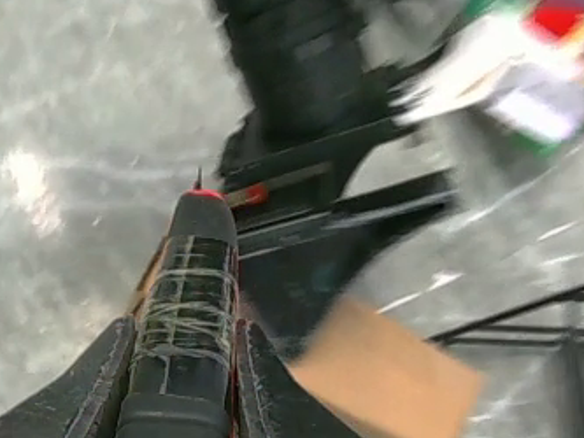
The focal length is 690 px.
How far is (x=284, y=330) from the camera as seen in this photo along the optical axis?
1.053ft

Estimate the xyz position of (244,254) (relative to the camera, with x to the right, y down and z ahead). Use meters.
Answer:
(-0.020, 0.015, 0.285)

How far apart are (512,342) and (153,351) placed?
1.407 feet

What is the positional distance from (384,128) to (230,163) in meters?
0.071

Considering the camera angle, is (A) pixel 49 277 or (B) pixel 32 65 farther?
(B) pixel 32 65

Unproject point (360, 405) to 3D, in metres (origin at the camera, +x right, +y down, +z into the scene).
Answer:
(0.033, 0.093, 0.344)

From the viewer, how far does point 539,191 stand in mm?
561

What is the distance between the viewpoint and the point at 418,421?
350mm

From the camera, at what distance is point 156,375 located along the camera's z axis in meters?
0.114

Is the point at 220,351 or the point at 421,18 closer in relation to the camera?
the point at 220,351

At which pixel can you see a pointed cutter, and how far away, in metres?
(183,361), 0.118 metres

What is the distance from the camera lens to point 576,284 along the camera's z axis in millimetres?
542

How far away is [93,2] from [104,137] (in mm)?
107

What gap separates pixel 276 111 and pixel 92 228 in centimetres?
18.1

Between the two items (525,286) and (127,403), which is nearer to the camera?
(127,403)

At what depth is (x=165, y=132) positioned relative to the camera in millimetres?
469

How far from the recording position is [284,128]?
0.305 meters

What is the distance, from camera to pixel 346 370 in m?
0.347
